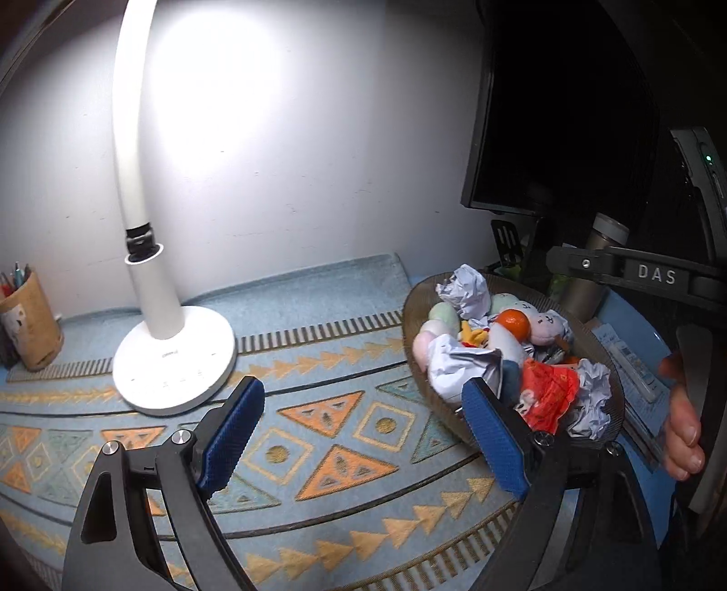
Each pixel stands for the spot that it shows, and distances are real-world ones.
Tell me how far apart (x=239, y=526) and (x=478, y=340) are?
0.251 metres

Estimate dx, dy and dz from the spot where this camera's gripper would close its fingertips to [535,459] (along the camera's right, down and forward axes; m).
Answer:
(0.051, 0.011, -0.071)

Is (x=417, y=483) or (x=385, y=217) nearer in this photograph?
(x=417, y=483)

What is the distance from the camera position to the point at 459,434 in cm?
17.7

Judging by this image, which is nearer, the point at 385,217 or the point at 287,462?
the point at 287,462

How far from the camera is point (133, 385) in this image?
0.677ft

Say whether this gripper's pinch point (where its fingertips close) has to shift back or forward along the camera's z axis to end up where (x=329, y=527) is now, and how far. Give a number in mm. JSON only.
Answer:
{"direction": "forward", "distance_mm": 27}

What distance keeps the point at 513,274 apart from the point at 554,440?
440mm

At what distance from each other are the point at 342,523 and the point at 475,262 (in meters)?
0.479

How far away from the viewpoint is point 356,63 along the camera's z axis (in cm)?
24.2

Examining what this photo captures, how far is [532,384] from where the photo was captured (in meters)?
0.183

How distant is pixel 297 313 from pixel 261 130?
0.233 meters

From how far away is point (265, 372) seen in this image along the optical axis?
275 mm

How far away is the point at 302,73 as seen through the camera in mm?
233

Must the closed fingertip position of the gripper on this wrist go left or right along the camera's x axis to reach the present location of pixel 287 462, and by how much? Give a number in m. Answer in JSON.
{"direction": "left", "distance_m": 0.060}

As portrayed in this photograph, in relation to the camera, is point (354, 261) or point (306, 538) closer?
point (306, 538)

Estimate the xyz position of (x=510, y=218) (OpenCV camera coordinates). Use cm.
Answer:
(27.7, -15.5, 44.4)

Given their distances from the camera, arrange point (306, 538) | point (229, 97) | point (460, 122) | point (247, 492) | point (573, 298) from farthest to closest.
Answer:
point (573, 298) > point (460, 122) > point (229, 97) > point (247, 492) > point (306, 538)

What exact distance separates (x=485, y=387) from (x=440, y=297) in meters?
0.217

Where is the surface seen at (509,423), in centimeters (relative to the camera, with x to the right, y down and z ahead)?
(4.9, 3.9, 7.6)

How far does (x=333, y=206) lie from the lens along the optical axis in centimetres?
34.8

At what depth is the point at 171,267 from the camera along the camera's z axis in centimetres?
30.2

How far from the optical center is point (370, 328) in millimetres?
350

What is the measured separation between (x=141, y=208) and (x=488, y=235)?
0.533 metres

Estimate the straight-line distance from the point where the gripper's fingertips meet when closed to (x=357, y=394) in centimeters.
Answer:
14.7

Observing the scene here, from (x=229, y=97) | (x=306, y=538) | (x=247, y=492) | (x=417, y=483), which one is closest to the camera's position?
(x=306, y=538)

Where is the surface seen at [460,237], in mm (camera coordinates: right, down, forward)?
(173, -113, 455)
